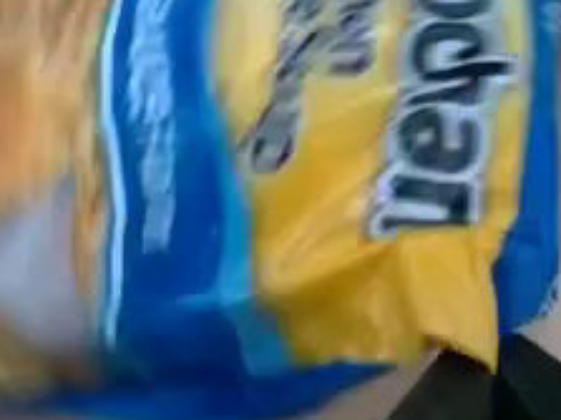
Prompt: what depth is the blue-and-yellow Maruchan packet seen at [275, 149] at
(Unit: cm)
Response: 10.6 cm

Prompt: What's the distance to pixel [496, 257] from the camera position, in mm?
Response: 94 mm

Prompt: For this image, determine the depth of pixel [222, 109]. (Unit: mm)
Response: 113 mm

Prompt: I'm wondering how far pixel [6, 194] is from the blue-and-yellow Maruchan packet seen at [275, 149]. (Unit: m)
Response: 0.040 m

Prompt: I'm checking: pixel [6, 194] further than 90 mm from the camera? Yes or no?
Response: yes

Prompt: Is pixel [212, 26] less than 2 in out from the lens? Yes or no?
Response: no

